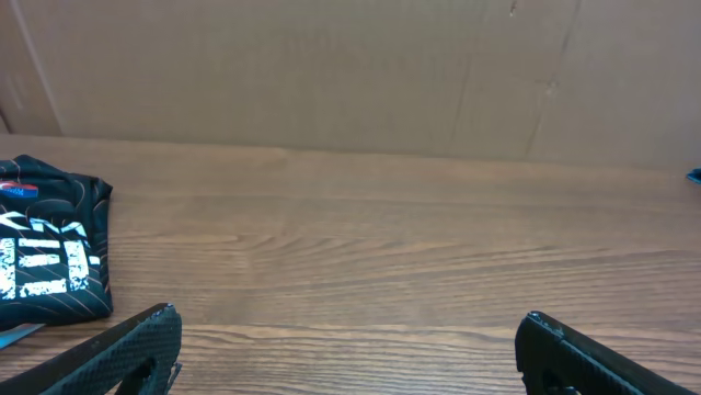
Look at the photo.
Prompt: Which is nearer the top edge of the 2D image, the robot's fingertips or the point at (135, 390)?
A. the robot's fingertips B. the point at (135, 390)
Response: A. the robot's fingertips

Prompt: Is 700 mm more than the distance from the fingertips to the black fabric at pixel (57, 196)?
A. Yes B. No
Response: A. Yes

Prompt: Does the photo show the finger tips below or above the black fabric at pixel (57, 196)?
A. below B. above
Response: A. below

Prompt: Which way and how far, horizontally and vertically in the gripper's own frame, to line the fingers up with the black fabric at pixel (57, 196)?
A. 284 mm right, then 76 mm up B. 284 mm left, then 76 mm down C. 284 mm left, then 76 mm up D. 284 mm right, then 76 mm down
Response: B. 284 mm left, then 76 mm down

